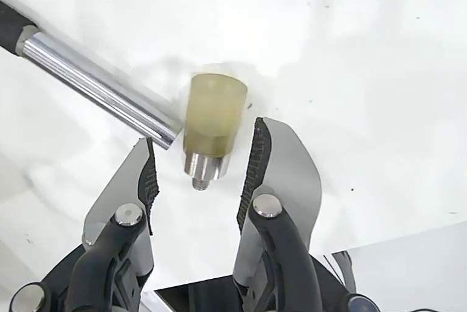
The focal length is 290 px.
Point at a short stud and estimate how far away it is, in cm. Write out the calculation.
Location: (211, 123)
Endpoints: (184, 127), (236, 136)
Size in pixels = sqrt((236 - 184)**2 + (136 - 127)**2) = 53 px
Real size ~ 2.4 cm
Distance = focal length * real size / size in pixels = 290 * 2.4 / 53 = 13.1 cm
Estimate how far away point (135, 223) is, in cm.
8.6
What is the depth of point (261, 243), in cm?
8.1
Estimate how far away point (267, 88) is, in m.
0.136
